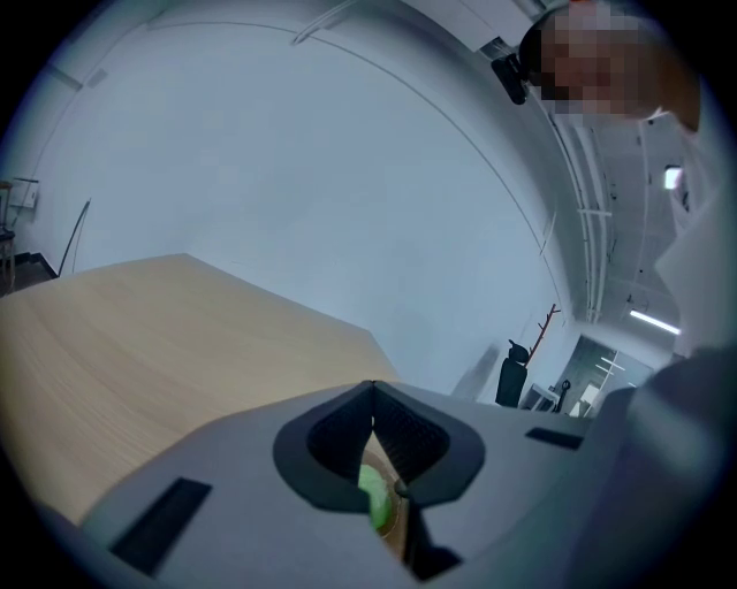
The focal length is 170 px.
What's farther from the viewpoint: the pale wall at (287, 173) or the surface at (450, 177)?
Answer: It's the surface at (450, 177).
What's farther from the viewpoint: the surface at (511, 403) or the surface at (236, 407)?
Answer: It's the surface at (511, 403).
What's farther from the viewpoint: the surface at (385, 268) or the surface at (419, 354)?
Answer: It's the surface at (419, 354).
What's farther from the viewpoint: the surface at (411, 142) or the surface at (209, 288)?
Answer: It's the surface at (411, 142).
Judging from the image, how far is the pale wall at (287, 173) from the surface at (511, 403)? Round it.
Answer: Best guess: 216 cm.
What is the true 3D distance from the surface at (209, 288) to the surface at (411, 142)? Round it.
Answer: It's about 111 cm.
